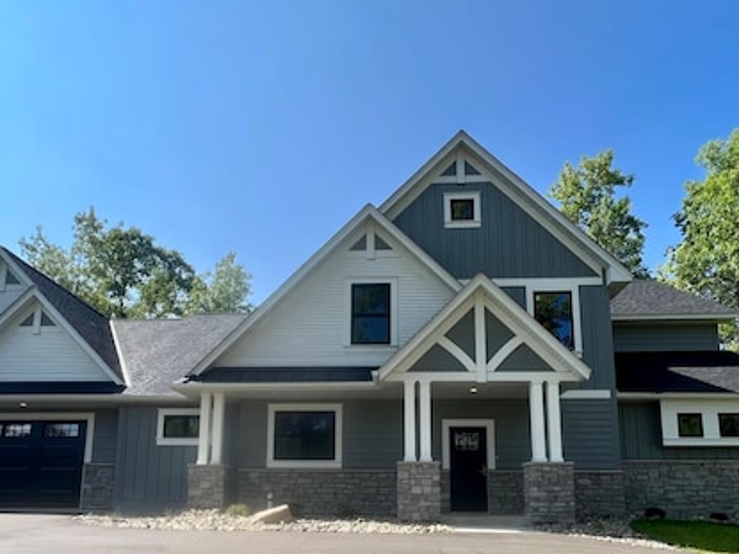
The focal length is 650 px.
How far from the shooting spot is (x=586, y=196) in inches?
1265

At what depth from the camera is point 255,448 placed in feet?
48.7

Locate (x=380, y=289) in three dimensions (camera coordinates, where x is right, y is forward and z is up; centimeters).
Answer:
(23, 1496, -29)

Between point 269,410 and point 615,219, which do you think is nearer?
point 269,410

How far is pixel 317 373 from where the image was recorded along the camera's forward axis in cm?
1386

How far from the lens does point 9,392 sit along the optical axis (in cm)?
1444

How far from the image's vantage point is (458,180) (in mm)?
16291

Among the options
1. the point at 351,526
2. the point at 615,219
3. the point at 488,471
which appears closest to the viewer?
the point at 351,526

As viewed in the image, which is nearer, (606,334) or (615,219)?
(606,334)

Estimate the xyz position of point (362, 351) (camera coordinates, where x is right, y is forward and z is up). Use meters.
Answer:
(-0.17, 14.47, -1.66)

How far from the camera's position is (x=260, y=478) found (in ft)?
47.8

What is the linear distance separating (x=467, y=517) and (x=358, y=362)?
153 inches

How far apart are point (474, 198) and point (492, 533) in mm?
8170

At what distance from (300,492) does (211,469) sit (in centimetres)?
219

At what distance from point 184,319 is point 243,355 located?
6.07m

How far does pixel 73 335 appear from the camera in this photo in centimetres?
1557

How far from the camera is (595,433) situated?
48.0ft

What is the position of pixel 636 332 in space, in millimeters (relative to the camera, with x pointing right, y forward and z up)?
(7284, 18403, -1529)

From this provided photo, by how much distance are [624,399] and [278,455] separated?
8261 millimetres

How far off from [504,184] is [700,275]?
1514 cm

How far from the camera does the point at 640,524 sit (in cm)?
1354

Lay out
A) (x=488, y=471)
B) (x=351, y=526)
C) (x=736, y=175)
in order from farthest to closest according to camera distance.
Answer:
(x=736, y=175), (x=488, y=471), (x=351, y=526)
